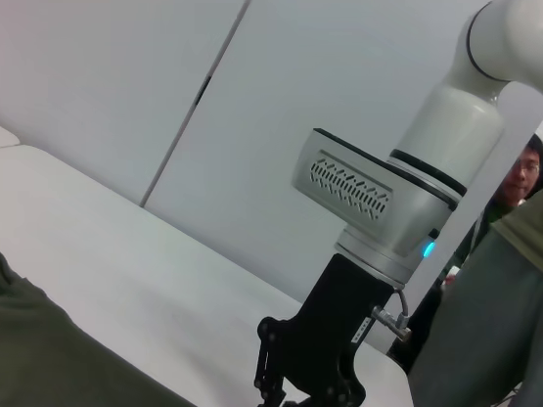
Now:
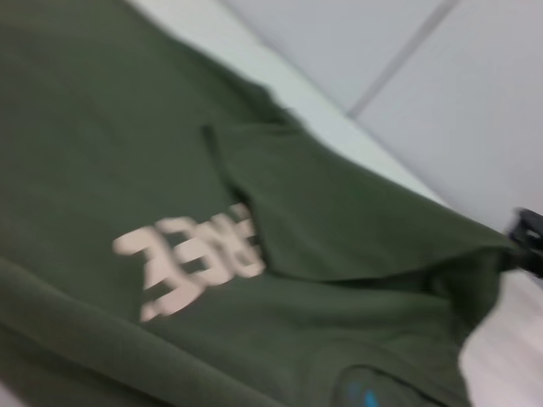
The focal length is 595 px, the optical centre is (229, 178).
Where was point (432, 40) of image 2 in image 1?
[205, 114]
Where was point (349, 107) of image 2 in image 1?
[140, 199]
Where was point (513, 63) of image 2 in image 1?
[286, 126]
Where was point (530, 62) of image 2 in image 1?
[301, 123]
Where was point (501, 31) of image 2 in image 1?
[268, 97]
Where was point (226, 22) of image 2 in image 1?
out of view
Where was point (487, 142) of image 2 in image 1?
[280, 207]
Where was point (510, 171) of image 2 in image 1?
[308, 232]
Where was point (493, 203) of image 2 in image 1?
[300, 267]
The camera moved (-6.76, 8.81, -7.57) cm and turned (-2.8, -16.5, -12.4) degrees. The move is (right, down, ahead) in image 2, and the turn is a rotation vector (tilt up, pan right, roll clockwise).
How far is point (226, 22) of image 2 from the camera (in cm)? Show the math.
In image 1: out of view, so can't triangulate
Depth ~ 89.2 cm
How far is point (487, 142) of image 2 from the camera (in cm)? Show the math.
In image 1: (280, 207)
Lens distortion: small
With the camera's turn undone = (280, 207) rotated by (2.8, 16.5, 12.4) degrees = (456, 209)
Shift in y = 209 - 142 = 67 px
Pixels from centre = 209 - 178 = 31 px
Depth = (focal length * move down - pixels from centre * move ahead) / shift = (595 * 8.81 - 31 * (-7.57)) / 67 = (5241.95 - (-234.67)) / 67 = 5476.62 / 67 = 81.7 cm
